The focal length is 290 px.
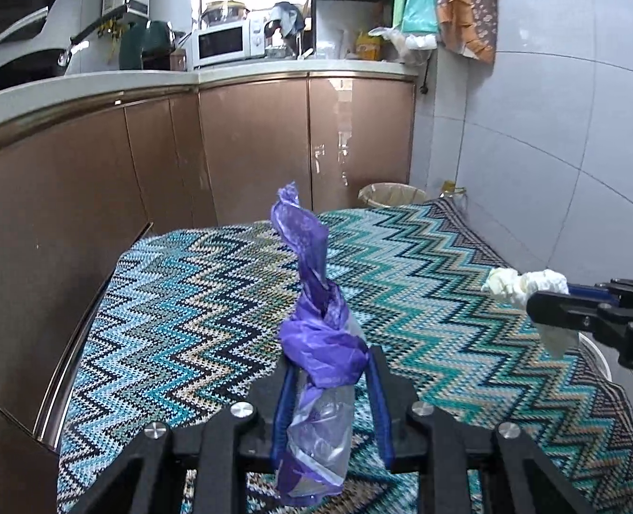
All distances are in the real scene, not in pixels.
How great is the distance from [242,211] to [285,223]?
1.251m

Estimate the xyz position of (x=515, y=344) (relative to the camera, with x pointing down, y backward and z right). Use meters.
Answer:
(0.092, -0.252, 0.216)

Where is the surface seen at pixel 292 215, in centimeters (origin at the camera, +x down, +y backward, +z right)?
(-1.7, -11.9, -1.0)

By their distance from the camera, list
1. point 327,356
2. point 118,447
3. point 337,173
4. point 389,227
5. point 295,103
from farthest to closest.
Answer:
point 337,173
point 295,103
point 389,227
point 118,447
point 327,356

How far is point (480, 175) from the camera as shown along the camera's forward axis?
36.68 inches

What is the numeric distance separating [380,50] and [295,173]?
2.809ft

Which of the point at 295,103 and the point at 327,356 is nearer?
the point at 327,356

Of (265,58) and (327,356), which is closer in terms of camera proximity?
(327,356)

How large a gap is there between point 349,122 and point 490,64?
627 mm

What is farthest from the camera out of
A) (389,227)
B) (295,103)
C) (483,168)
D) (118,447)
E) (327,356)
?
(295,103)

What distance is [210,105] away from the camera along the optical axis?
1.024 metres

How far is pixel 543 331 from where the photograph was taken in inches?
5.01

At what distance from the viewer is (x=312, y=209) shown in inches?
52.67

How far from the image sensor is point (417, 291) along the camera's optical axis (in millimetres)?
334

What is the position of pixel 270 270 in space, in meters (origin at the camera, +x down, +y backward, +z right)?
(0.017, -0.376, -0.060)

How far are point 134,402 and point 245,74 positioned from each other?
1.159 metres

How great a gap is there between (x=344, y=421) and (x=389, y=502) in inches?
4.95

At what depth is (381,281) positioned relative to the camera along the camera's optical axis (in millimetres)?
350

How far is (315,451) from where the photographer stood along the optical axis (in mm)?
88

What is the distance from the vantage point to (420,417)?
0.227ft

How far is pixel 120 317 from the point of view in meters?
0.307

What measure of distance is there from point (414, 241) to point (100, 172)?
58.2 centimetres

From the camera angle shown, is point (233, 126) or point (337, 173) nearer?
point (233, 126)
